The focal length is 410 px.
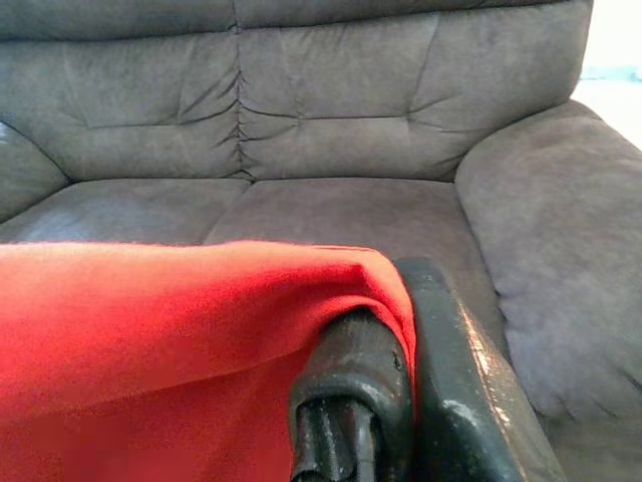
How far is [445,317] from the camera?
0.064 meters

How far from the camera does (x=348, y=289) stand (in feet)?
0.220

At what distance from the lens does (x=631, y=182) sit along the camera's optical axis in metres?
0.533

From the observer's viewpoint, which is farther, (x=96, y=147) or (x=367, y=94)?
(x=96, y=147)

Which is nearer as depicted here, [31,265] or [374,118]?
[31,265]

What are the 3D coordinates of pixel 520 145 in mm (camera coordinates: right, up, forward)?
(358, 159, 712)

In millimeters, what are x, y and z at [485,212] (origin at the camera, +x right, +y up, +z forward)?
(267, 36, 644)

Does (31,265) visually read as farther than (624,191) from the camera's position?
No

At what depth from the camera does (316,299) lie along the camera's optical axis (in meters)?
0.067

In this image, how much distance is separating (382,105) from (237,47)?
1.147ft

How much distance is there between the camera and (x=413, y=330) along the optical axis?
0.064 meters

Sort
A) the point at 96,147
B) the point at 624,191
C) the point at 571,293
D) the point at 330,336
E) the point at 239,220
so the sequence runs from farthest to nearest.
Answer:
the point at 96,147, the point at 239,220, the point at 624,191, the point at 571,293, the point at 330,336

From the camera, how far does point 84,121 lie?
0.957 meters

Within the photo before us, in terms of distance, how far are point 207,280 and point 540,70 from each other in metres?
0.884

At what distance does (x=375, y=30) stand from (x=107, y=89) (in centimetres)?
61.7

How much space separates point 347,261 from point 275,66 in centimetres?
88.6

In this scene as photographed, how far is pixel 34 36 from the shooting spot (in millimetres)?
938

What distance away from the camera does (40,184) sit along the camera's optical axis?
949 mm

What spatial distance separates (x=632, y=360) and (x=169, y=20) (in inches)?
39.00

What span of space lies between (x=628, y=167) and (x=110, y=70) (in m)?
1.021

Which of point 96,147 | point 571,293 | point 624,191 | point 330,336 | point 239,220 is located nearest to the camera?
point 330,336

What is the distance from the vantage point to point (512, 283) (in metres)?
0.511

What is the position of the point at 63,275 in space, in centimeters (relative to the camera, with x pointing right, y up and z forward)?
(-4.7, -0.8, 7.4)
